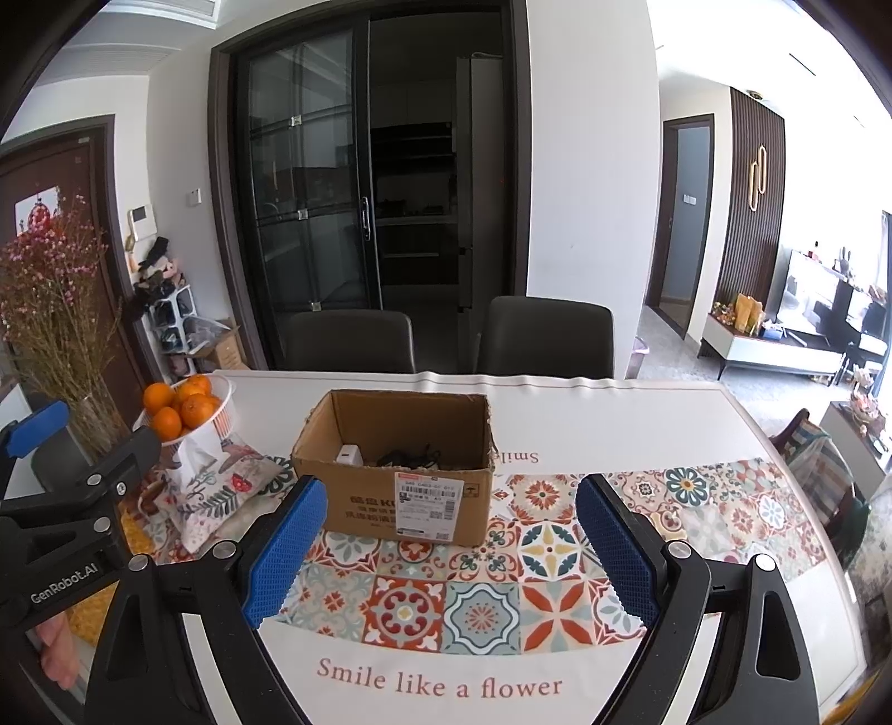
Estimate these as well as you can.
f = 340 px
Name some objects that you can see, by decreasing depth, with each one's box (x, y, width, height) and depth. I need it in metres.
- brown cardboard box: [194, 329, 54, 43], 1.651 m
- black chair: [477, 297, 137, 82], 0.939 m
- black chair: [284, 310, 132, 64], 0.849 m
- white fruit basket: [133, 374, 103, 79], 0.594 m
- orange fruit: [173, 379, 30, 30], 0.562 m
- orange fruit: [143, 383, 31, 33], 0.558 m
- orange fruit: [181, 394, 38, 36], 0.526 m
- small white box: [336, 444, 28, 23], 0.514 m
- floral fabric bag: [139, 428, 144, 126], 0.413 m
- brown cardboard box: [292, 390, 202, 156], 0.393 m

